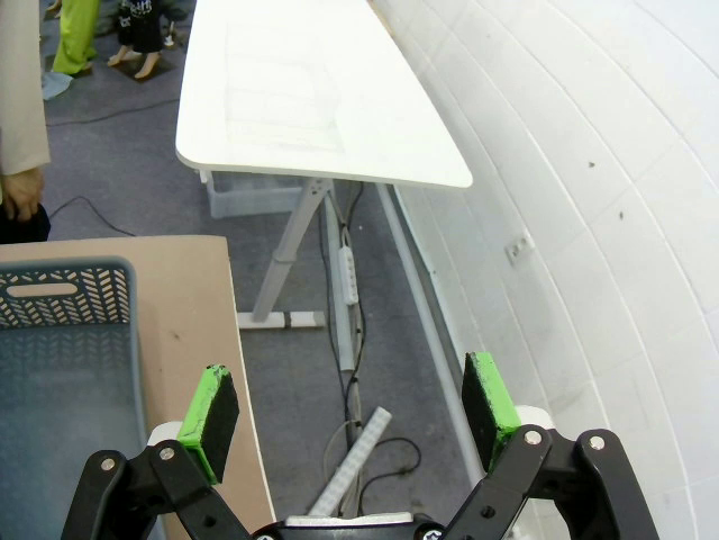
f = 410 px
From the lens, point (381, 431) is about 1.5 m away.
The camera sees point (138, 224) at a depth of 1.6 m.
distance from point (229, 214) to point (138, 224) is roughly 0.4 m
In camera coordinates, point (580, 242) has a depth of 1.0 m.
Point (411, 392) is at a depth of 1.7 m.
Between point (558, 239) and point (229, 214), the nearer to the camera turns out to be point (558, 239).
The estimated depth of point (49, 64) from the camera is 1.8 m.
